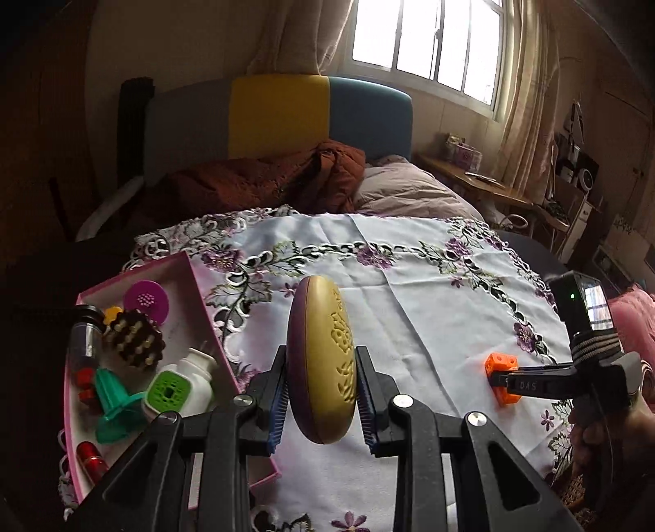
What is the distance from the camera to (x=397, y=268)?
38.8 cm

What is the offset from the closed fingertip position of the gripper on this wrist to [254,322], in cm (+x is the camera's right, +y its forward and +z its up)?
(-7.7, 15.0, -0.7)

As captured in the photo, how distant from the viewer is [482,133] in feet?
3.850

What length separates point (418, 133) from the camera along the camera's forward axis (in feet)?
3.830

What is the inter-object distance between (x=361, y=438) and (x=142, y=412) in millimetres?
193

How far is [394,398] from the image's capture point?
0.076 m

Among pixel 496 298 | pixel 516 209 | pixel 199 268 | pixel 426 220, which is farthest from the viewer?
pixel 516 209

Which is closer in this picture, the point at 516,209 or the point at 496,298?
the point at 496,298

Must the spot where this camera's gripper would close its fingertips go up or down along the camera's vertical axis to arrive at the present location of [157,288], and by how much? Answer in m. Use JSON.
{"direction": "up", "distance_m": 0.032}

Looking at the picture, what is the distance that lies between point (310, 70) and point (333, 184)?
61.3 cm

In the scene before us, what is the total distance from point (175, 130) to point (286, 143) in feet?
1.488

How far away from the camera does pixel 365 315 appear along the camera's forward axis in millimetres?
302

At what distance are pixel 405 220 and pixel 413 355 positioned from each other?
353 millimetres

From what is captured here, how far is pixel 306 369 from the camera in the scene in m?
0.086

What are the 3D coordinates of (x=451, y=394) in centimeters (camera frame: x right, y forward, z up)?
(13.7, 22.4, -11.5)

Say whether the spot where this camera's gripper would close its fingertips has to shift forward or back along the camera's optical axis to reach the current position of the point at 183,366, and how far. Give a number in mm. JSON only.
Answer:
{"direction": "forward", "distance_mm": 46}

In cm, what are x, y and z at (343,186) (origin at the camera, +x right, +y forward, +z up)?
(6.2, 68.0, 28.3)

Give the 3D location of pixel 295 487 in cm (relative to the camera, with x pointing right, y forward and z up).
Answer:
(-2.1, 15.0, -15.7)

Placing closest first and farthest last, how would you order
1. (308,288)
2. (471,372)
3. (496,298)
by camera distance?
1. (308,288)
2. (471,372)
3. (496,298)

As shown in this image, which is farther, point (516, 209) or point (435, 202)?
point (516, 209)

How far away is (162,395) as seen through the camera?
0.152m

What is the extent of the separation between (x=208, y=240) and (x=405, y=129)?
0.958 metres

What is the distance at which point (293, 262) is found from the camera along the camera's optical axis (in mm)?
363

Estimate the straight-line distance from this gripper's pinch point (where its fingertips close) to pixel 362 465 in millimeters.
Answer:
124

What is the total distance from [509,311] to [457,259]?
0.144m

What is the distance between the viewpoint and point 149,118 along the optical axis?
2.192ft

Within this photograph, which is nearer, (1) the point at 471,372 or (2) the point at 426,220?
(1) the point at 471,372
